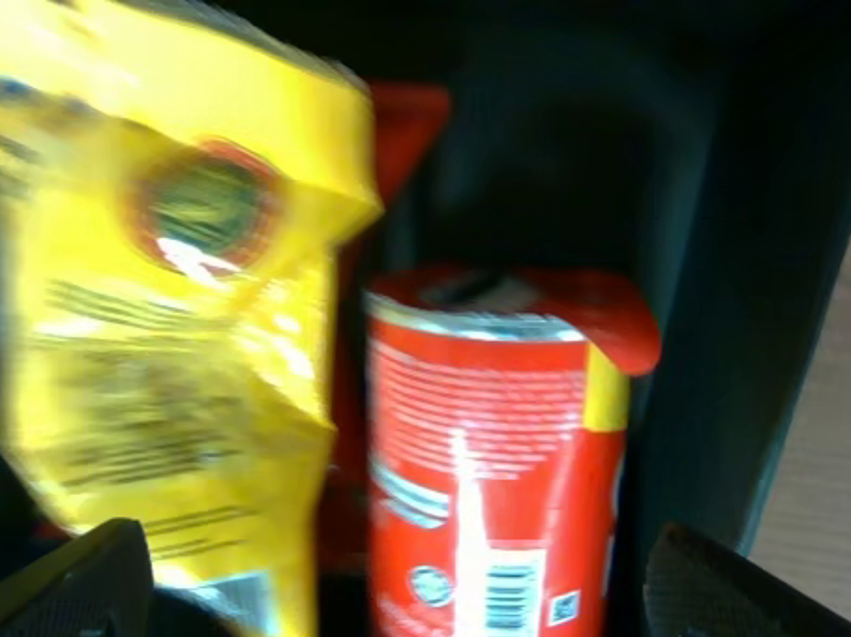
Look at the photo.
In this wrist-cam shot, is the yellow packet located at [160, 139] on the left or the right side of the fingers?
left
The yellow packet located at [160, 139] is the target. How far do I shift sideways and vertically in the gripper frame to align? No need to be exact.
4cm to the left, 6cm up
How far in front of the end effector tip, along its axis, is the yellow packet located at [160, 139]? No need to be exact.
4cm
